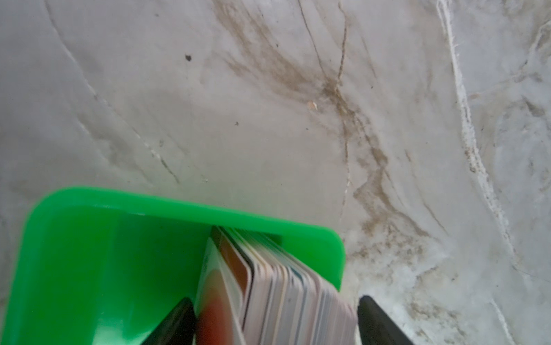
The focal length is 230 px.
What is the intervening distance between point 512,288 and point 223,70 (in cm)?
24.2

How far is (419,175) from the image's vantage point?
0.473 feet

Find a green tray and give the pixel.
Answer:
[95,259]

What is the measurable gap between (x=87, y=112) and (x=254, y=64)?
0.076 metres

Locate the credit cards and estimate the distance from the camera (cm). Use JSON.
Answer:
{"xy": [296, 313], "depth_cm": 6.3}

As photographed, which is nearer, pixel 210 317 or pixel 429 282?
pixel 210 317

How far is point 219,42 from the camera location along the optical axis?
0.369 feet

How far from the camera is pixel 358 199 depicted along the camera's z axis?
133 mm

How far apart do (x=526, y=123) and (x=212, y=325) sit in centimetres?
23.8

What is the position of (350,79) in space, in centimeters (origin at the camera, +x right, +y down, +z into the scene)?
(4.2, -4.9, 13.1)

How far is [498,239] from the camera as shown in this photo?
16.3cm

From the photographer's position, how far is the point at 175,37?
0.108 meters

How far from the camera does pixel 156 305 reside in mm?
105

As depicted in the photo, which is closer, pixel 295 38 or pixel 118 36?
pixel 118 36

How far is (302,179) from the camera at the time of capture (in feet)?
0.407

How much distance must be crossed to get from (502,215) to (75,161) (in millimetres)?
257

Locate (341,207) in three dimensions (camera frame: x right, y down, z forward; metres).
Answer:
(0.037, 0.019, 0.130)

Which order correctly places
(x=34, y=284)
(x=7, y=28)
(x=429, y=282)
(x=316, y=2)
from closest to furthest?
(x=34, y=284) → (x=7, y=28) → (x=316, y=2) → (x=429, y=282)

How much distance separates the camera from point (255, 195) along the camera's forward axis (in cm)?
11.7
